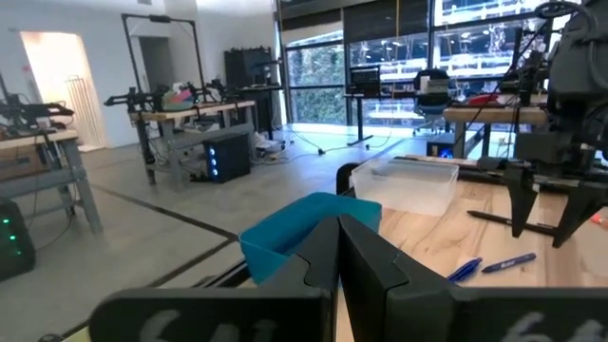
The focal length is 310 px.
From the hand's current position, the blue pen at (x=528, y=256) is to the right.
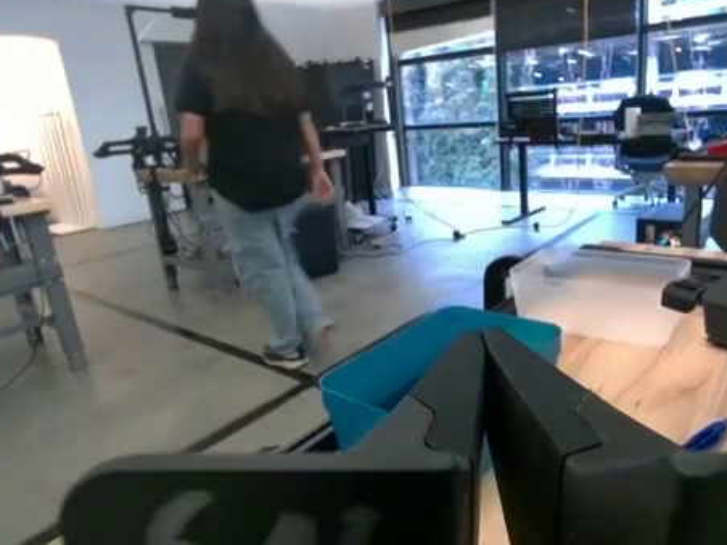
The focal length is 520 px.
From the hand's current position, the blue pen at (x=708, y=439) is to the right.
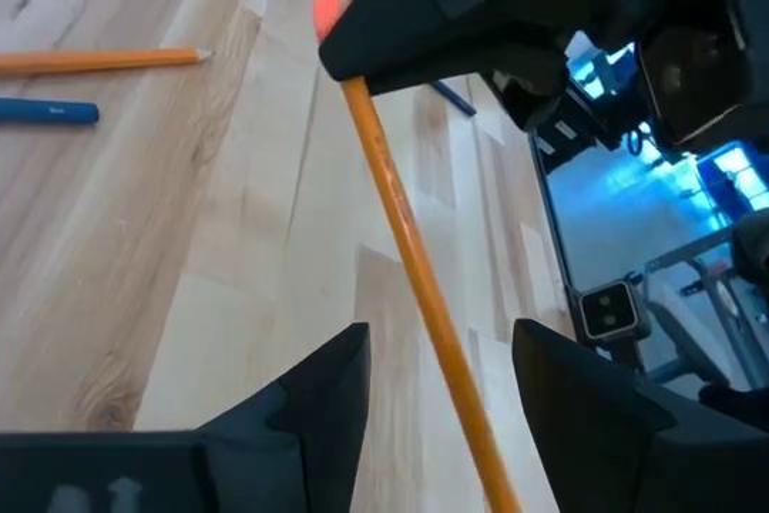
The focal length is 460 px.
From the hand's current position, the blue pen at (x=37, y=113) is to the left.
